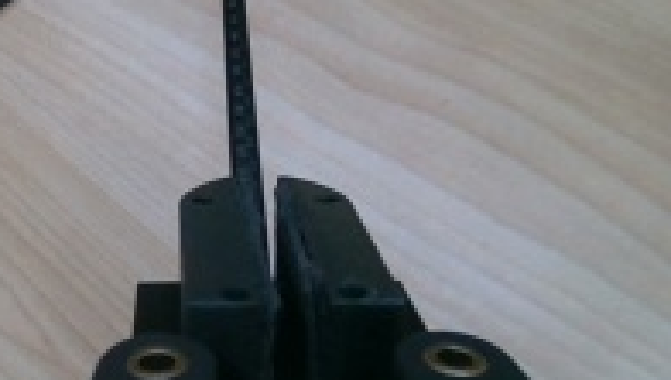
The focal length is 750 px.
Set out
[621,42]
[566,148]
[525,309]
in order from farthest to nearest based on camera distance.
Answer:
[621,42]
[566,148]
[525,309]

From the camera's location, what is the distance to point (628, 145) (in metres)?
0.209

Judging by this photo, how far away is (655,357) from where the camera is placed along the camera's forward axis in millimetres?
180

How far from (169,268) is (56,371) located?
35 mm

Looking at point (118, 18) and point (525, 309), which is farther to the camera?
point (118, 18)

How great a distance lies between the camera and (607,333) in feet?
0.596

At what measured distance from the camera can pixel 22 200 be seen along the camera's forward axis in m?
0.179

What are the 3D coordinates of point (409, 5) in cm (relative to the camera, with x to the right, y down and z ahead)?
(2.0, -5.4, 22.6)

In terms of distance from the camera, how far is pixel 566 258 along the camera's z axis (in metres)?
0.190

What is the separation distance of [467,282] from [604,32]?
9.2cm

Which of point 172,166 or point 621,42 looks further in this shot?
point 621,42

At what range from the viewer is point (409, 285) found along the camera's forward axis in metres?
0.181

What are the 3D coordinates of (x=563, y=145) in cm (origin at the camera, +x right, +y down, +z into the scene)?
(5.7, -1.2, 20.6)

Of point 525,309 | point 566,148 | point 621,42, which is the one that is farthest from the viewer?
point 621,42

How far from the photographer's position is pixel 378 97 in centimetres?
20.8

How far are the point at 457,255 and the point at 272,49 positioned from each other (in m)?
0.077

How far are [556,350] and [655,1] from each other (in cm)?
11.6

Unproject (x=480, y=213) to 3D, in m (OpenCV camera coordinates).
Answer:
(0.034, 0.006, 0.193)

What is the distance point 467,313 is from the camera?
0.589ft

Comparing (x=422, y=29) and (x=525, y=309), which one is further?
(x=422, y=29)

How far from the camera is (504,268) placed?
0.186 m

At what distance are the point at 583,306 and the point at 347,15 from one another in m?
0.101

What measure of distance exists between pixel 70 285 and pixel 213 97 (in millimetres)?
65
